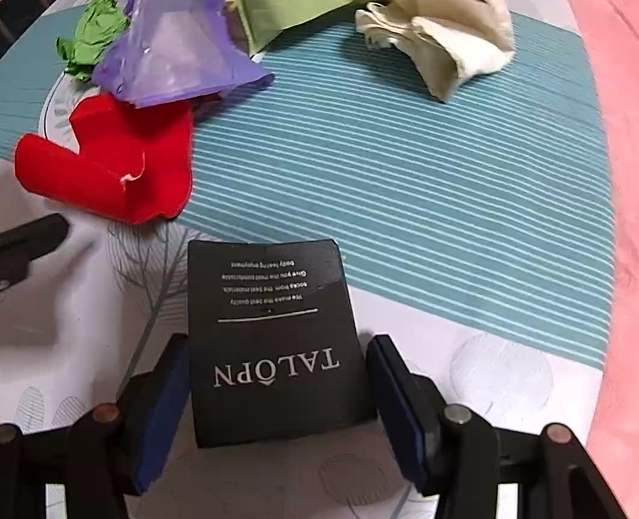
Of the bench seen at [400, 191] and point [379, 434], the one sitting further away is the bench seen at [400, 191].
From the lens, the card packet seen at [274, 342] is about 0.120 m away.
In camera coordinates, point [462, 237] has a depth of 0.143 m.
distance from the bench seen at [400, 191] to point [168, 88] is roughly 0.108 m
In this image, the depth of point [328, 151] is roughly 0.166 m.
A straight line from point [379, 434] to the card packet seen at [274, 342] would be 0.051 m long.
